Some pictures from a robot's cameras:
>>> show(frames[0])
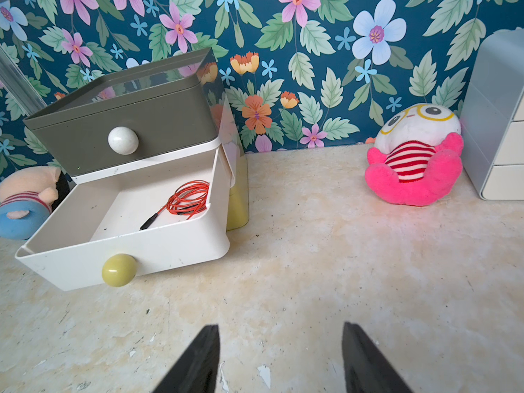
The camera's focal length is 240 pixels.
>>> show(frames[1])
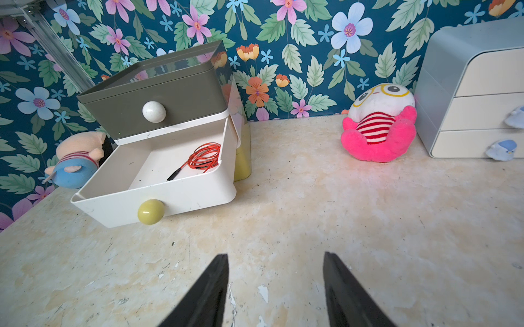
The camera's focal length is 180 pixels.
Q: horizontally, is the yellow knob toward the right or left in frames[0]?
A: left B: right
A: A
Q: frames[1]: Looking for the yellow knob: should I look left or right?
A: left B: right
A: A
